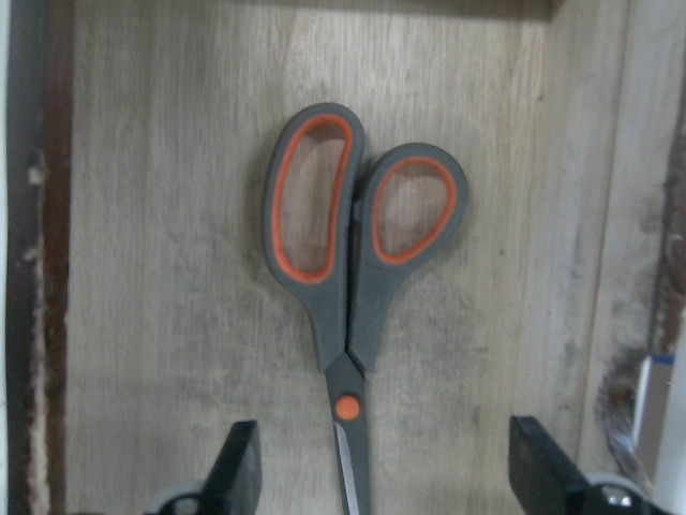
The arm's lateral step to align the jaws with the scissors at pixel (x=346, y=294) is 1.2 centimeters left.
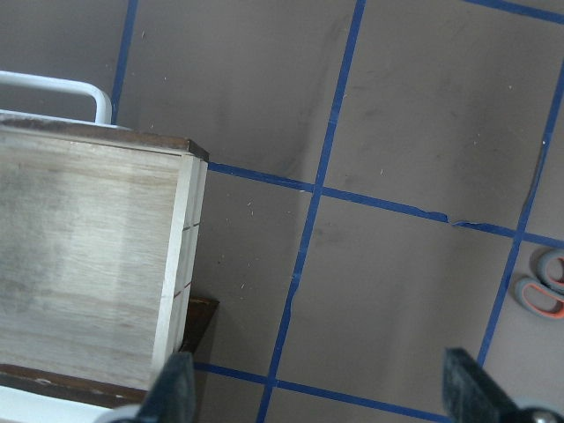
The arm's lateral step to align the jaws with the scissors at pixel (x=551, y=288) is 29.6 centimeters right.
